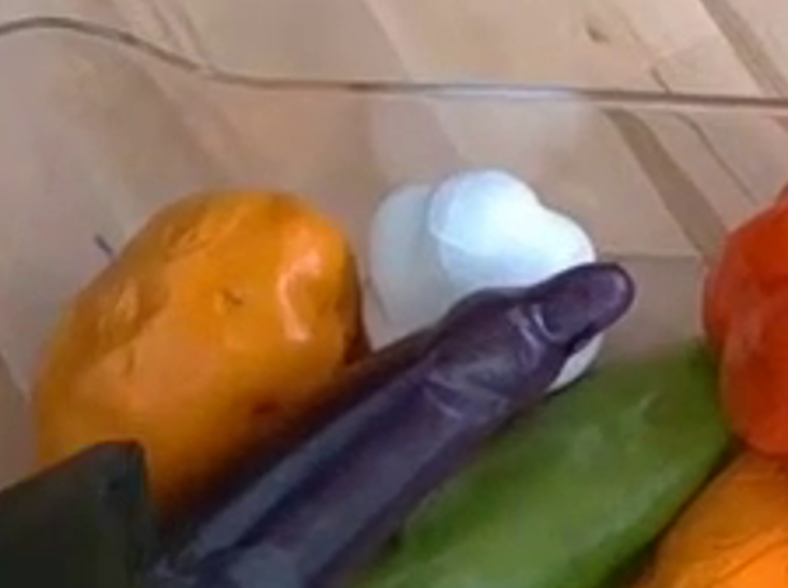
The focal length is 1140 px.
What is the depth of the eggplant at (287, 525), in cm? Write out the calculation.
Actual size ≈ 3.1 cm
Opposite edges: (231, 472), (349, 582)
Apparent size = √((349 − 231)² + (582 − 472)²) = 161 px
Distance = focal length × actual size / apparent size = 1140 × 3.1 / 161 = 22.0 cm
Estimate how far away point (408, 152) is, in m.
0.32
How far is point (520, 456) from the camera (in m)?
0.27
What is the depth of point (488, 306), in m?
0.23
